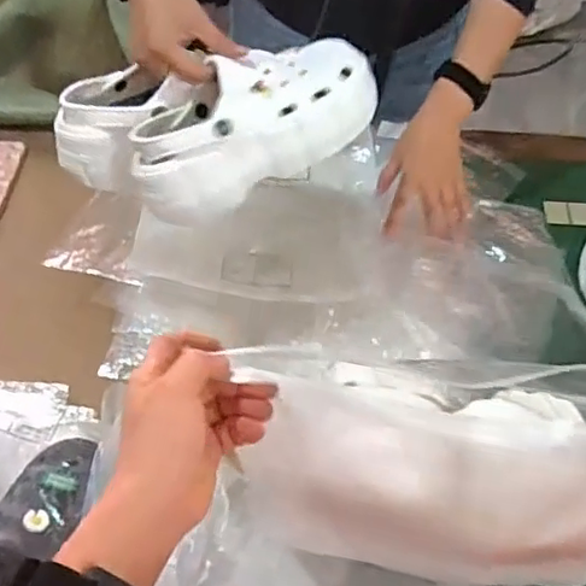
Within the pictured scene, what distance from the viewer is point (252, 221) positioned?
0.902m

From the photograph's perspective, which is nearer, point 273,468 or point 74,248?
point 273,468

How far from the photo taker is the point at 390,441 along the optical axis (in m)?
0.443

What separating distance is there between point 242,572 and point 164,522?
13.48 inches

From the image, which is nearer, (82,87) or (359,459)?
(359,459)

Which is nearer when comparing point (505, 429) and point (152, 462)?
point (152, 462)

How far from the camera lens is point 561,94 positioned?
2244mm

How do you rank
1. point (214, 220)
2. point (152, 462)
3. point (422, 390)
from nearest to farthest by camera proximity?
point (152, 462), point (422, 390), point (214, 220)

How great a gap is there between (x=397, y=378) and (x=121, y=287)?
1.408 ft

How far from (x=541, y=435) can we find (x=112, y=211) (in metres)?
0.655

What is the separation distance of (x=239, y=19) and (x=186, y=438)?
2.693 ft

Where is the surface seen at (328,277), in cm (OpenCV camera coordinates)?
(4.0, -1.7, 81.3)

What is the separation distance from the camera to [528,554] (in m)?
0.439

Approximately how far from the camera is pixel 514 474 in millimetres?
430

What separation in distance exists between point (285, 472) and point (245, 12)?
2.536ft

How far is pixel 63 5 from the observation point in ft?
4.131

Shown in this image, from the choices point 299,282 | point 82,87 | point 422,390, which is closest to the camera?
point 422,390

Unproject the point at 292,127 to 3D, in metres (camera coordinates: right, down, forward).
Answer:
(-0.001, -0.152, 0.663)

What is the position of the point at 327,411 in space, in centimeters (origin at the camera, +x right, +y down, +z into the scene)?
(2.1, 7.2, 44.4)

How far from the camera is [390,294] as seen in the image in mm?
788

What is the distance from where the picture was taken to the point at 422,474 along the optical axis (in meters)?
0.444

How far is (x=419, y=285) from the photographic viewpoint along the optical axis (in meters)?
0.788

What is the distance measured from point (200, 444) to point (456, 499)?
17.0cm
